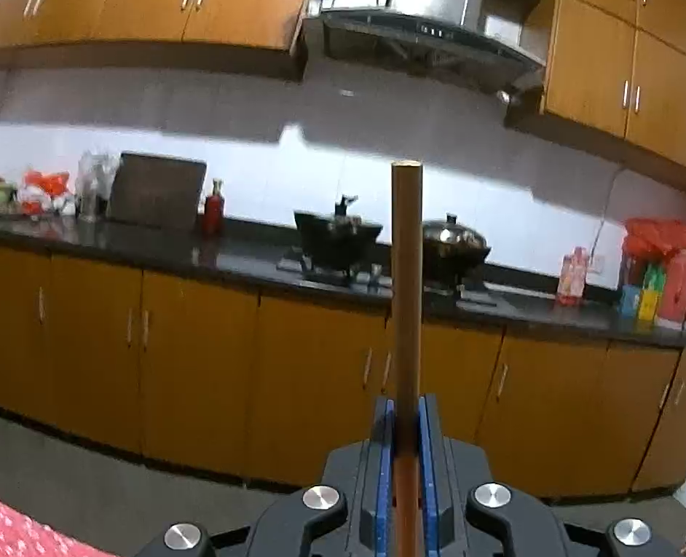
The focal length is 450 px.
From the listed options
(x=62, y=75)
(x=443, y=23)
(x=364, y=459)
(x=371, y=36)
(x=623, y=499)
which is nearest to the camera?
(x=364, y=459)

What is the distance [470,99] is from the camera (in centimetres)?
179.5

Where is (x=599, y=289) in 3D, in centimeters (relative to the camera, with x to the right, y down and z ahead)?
(122.6, 4.5, 191.0)

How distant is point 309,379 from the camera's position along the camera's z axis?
136.7 centimetres

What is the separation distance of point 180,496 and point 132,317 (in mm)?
613

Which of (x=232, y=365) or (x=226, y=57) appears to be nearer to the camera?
(x=232, y=365)

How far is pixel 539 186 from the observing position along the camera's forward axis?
72.91 inches

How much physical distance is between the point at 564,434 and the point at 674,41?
1.768 m

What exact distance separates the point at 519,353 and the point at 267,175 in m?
1.209

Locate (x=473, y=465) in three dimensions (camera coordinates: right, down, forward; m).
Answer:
(0.027, 0.039, 0.086)

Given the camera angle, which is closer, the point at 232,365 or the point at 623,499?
the point at 232,365

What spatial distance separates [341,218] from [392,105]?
2.059 feet

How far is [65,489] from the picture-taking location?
116.5 cm

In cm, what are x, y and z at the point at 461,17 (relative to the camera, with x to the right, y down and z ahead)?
(40.9, -98.7, 143.9)

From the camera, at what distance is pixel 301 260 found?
1.609 m

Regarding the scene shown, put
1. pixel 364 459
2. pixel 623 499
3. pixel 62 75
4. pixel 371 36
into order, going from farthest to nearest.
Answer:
pixel 62 75, pixel 623 499, pixel 371 36, pixel 364 459

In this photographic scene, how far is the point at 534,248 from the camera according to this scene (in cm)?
189.1

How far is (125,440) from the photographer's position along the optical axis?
1.403 meters

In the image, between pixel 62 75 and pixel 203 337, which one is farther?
pixel 62 75

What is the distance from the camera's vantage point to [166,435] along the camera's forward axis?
1399 millimetres

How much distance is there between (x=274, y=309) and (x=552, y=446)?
3.608 ft

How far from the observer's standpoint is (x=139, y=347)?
133.8 cm

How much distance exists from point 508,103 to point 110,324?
179.5 cm
